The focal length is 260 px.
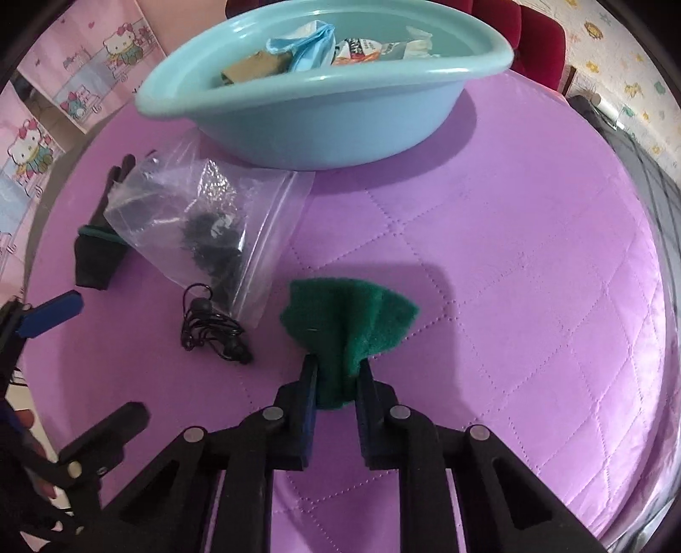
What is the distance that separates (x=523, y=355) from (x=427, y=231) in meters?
0.09

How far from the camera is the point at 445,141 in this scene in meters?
0.16

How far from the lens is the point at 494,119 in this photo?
0.17 meters

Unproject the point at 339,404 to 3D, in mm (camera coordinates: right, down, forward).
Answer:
(2, 50, 112)

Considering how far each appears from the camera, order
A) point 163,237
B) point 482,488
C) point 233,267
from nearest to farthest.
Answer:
point 482,488 → point 163,237 → point 233,267

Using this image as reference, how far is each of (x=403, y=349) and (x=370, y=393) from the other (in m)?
0.04

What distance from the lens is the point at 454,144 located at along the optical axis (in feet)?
0.53

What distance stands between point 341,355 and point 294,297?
38 mm

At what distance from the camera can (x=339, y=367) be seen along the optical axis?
0.364 feet

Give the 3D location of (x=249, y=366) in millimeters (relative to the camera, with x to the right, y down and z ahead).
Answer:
(-48, 40, 137)

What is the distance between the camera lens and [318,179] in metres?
0.17

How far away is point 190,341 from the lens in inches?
5.56

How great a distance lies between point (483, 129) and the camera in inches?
6.47

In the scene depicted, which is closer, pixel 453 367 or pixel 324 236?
pixel 453 367

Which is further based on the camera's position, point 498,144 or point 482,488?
point 498,144

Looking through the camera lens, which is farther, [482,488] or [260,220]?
[260,220]

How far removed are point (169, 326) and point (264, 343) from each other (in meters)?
0.07

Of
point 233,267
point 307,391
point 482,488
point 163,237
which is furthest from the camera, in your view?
point 233,267

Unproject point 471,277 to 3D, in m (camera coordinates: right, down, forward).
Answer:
(0.077, -0.010, 0.134)

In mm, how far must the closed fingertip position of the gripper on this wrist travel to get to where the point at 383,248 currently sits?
70

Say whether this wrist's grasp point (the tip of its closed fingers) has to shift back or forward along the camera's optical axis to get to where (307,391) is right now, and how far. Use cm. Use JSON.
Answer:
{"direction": "back", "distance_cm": 3.8}

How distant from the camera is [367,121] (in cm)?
10.8

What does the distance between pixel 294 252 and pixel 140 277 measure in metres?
0.13

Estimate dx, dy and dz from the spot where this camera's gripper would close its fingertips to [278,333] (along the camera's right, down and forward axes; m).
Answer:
(-0.033, -0.015, 0.011)

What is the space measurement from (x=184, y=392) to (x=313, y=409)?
0.334 feet

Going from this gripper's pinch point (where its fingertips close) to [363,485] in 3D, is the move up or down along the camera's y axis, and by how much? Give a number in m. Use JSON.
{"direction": "down", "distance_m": 0.064}

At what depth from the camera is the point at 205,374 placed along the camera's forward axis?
0.457 feet
